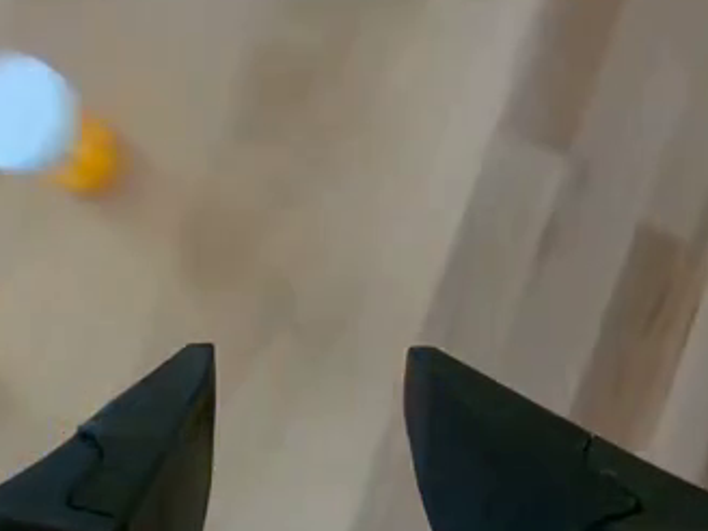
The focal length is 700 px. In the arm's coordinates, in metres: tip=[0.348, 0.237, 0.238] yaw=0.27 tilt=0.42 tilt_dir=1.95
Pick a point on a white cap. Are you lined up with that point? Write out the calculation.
White cap: pixel (11, 104)
Spot straight below the gripper: (310, 343)
Error right in the picture ≈ -0.067 m
Error up in the picture ≈ 0.057 m
Picture right, in the arm's axes = (cos(yaw), sin(yaw)) = (cos(0.27), sin(0.27)) = (0.964, 0.267)
Picture up, in the arm's axes = (-sin(yaw), cos(yaw)) = (-0.267, 0.964)
Move = error right × picture right + error up × picture up = -0.067 × (0.964, 0.267) + 0.057 × (-0.267, 0.964) = (-0.080, 0.037) m
Target = tip + move = (0.348, 0.237) + (-0.080, 0.037) = (0.268, 0.274) m
Distance to move = √((-0.080)² + 0.037²) = 0.088 m
Lined up (within 0.02 m)? 0.088 ≥ 0.02, so no
